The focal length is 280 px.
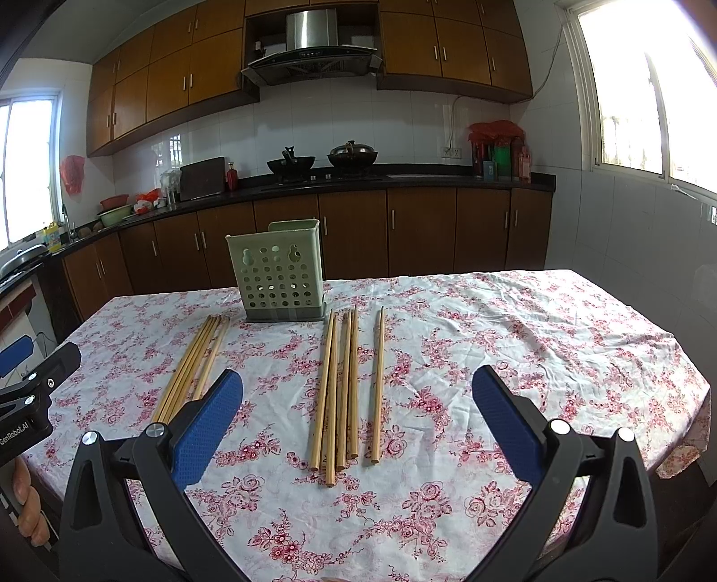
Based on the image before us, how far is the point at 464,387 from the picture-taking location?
26.9cm

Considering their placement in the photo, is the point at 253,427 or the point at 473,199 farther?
the point at 473,199

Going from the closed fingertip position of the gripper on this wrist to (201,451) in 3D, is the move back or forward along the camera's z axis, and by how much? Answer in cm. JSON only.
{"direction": "back", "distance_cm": 6.2}

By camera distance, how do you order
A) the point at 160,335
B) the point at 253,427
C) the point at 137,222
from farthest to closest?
the point at 137,222 → the point at 160,335 → the point at 253,427

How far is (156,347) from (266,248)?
9.70 inches

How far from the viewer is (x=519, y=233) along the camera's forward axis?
61.98 inches

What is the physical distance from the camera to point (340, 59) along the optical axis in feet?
4.142

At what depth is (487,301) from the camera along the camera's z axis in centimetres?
44.0

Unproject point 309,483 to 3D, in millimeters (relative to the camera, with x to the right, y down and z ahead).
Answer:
(-39, 156, 182)

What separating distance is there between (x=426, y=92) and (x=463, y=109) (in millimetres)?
327

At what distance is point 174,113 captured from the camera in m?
1.324

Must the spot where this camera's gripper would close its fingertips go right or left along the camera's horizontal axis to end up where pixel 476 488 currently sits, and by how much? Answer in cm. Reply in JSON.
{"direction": "right", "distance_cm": 9.3}

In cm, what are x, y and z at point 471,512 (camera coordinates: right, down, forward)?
(8.6, 16.8, 14.6)

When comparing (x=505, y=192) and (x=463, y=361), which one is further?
(x=505, y=192)

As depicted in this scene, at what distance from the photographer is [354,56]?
123.3 cm

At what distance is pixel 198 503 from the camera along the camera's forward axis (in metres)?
0.148

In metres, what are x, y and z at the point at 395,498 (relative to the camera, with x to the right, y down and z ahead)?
(0.029, 0.159, 0.168)

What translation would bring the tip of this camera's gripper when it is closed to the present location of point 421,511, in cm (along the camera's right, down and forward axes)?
(4.7, 12.9, 2.6)

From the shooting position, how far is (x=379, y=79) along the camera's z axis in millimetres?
1484

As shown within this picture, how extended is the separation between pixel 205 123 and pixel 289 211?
1.240 meters

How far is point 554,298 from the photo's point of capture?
441mm

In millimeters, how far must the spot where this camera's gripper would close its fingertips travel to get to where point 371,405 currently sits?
154

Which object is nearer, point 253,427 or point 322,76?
point 253,427

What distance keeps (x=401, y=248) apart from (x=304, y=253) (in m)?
1.281

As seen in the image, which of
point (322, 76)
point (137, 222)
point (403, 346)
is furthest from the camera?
point (322, 76)

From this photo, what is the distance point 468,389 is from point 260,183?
80.77 inches

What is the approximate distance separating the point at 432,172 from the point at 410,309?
71.70 inches
